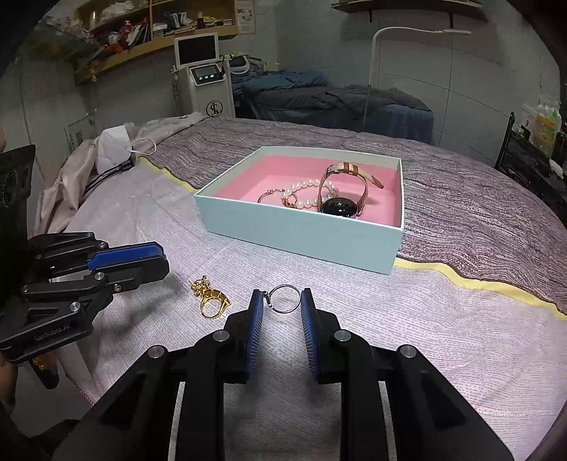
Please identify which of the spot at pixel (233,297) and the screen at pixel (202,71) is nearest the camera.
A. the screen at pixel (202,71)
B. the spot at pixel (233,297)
B

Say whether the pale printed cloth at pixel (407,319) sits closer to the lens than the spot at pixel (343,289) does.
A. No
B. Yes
B

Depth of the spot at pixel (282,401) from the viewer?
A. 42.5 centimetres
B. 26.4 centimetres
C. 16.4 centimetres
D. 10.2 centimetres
D

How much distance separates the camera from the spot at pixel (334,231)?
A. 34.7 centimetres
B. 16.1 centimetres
B

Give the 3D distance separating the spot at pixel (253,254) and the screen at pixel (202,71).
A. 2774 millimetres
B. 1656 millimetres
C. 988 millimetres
B

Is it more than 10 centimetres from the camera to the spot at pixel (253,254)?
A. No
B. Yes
B

